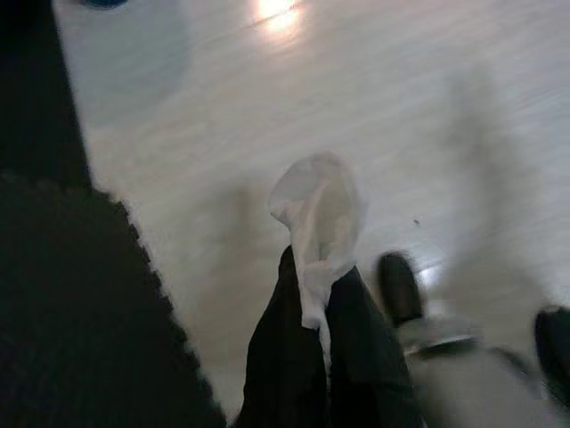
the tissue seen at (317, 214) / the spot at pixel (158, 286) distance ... 649 mm
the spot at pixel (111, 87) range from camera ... 792 mm
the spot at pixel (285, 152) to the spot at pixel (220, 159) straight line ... 122 mm
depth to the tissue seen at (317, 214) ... 76 mm
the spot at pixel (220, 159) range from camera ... 665 mm
